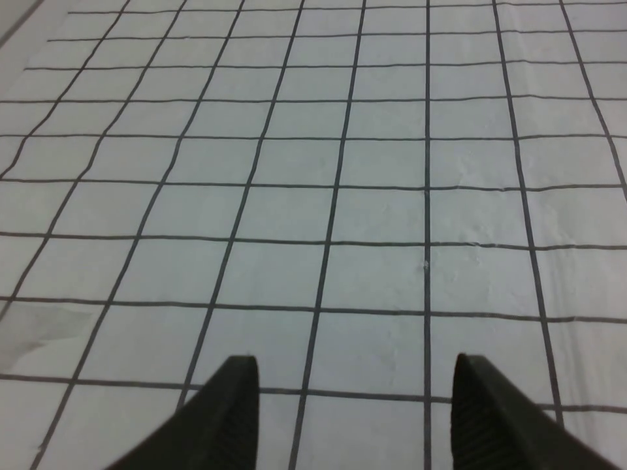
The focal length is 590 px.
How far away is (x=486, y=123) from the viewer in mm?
341

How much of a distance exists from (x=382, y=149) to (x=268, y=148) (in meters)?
0.066

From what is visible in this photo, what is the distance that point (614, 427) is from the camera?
0.213 meters

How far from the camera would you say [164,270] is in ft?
0.940

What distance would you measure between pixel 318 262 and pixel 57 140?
19.2 cm

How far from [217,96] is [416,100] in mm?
127

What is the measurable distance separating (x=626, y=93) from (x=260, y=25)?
0.836 ft

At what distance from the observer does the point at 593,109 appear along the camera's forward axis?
34.1 cm

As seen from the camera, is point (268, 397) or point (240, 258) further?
point (240, 258)

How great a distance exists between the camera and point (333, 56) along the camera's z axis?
1.331 ft

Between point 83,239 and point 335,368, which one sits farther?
point 83,239

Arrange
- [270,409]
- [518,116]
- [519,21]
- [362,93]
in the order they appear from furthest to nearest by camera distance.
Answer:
[519,21] > [362,93] > [518,116] > [270,409]

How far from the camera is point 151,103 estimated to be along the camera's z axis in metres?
0.385

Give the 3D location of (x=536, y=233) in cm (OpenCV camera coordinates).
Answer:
(10.7, -0.1, 28.0)

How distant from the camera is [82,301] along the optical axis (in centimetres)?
27.8

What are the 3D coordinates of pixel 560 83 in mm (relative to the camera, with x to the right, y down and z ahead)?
(152, -93, 361)

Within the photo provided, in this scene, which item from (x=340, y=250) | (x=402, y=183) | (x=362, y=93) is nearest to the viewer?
(x=340, y=250)

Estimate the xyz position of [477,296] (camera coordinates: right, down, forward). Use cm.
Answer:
(7.3, 2.7, 25.9)

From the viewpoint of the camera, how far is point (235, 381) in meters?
0.101

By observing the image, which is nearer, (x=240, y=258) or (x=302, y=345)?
(x=302, y=345)

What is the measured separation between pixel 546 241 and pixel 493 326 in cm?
5.7

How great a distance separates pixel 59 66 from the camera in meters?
0.427

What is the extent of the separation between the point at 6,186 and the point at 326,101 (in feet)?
0.629
